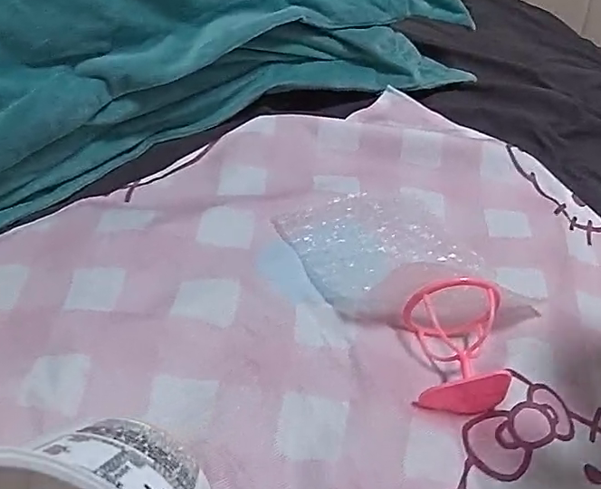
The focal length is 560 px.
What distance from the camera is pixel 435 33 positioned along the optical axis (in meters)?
0.70

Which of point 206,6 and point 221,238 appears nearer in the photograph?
point 221,238

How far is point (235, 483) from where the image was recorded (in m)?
0.24

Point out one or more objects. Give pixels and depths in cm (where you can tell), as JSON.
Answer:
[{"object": "wire stand", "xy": [456, 350]}, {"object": "blanket", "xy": [128, 337], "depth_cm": 29.3}]

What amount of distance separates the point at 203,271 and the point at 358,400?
0.12m

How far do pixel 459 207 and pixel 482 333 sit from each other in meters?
0.13

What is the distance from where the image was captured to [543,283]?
378 mm

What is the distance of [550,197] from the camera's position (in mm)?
454

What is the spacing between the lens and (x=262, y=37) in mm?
475

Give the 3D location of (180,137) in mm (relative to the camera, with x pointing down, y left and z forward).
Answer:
(-95, 98, 466)

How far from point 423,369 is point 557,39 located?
0.81 m

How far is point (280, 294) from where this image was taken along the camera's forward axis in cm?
33.1

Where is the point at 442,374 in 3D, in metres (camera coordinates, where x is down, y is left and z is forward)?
(0.071, -0.083, 0.308)

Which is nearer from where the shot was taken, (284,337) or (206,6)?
(284,337)

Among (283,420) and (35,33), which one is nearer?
(283,420)

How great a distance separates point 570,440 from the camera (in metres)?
0.28

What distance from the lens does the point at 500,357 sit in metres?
0.32

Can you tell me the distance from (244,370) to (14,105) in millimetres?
237
